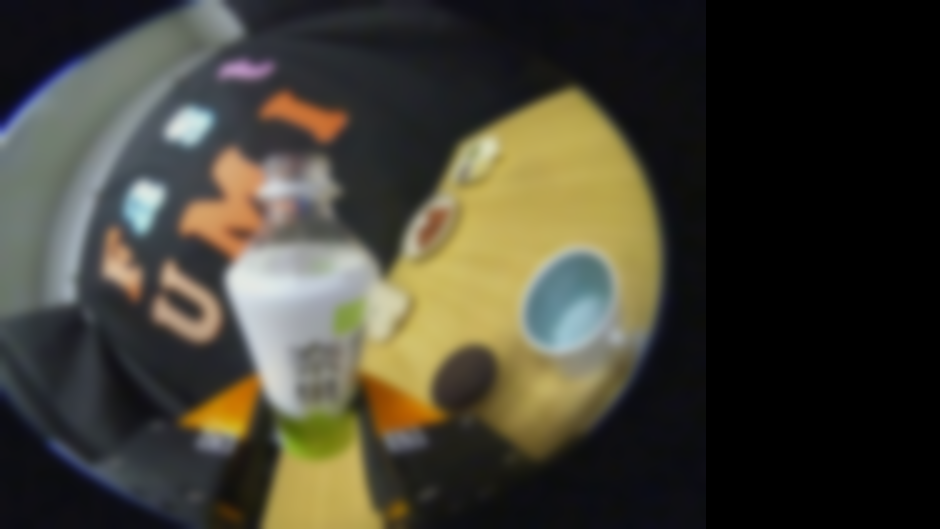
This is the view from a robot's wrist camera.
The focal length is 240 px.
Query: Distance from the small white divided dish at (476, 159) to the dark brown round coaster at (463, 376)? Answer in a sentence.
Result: In the real scene, the dark brown round coaster at (463, 376) and the small white divided dish at (476, 159) are separated by 54.8 cm, point to point.
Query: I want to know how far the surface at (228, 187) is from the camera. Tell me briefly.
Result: The surface at (228, 187) is at a depth of 60.2 cm.
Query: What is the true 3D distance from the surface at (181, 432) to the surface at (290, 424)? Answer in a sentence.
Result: The estimated distance from the surface at (290, 424) to the surface at (181, 432) is 6.2 cm.
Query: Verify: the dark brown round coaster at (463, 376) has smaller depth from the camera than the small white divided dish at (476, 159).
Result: yes
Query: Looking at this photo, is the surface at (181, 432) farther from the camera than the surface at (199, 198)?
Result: no
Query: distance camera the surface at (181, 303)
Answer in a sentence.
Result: From the viewpoint of this photo, the surface at (181, 303) is 64.8 cm away.
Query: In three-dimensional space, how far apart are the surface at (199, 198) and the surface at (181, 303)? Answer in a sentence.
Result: The straight-line distance between the surface at (199, 198) and the surface at (181, 303) is 40.8 cm.
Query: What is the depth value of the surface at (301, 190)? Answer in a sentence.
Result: The distance from the camera to the surface at (301, 190) comes out to 7.9 cm.
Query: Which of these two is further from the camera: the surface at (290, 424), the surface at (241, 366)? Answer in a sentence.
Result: Looking at the surface at (290, 424) and the surface at (241, 366), the one further back is the surface at (241, 366).
